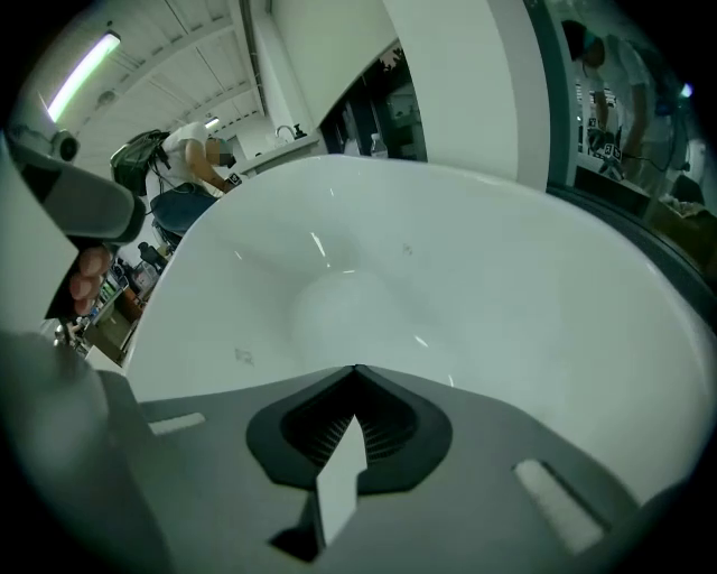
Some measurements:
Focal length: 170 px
Input: camera to the tub seen at x=448, y=258 distance pls
Report lengths in inches. Leave out the unit.
Output: 12.7
